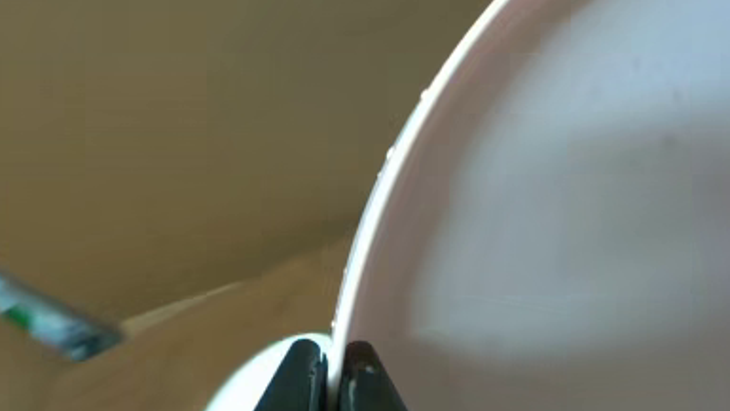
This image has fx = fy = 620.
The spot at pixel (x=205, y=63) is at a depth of 55.6 cm.
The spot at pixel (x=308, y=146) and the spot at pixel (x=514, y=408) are 53.0 cm apart.
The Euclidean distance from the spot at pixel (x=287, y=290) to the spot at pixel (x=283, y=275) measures 2.7 cm.
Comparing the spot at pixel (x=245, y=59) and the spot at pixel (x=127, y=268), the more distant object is the spot at pixel (x=127, y=268).
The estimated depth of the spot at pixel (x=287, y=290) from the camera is 70.7 cm.
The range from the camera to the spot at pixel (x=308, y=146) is 63.3 cm.
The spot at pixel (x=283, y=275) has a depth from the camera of 72.9 cm.
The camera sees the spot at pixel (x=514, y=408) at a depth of 12.0 cm.
